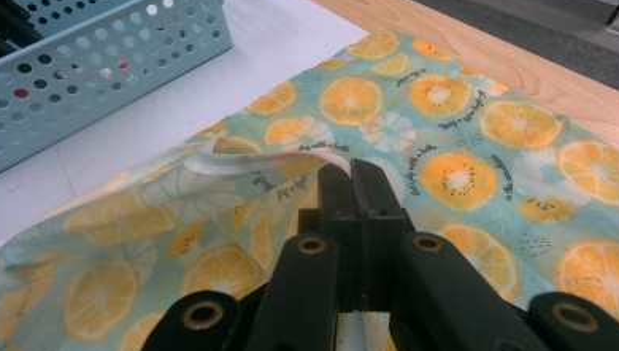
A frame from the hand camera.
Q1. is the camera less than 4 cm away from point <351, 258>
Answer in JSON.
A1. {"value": false}

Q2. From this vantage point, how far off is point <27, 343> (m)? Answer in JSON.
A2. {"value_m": 0.210}

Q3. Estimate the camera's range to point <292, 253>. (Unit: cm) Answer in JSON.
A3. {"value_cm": 7.0}

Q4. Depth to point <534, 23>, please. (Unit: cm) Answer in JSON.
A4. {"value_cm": 125.9}

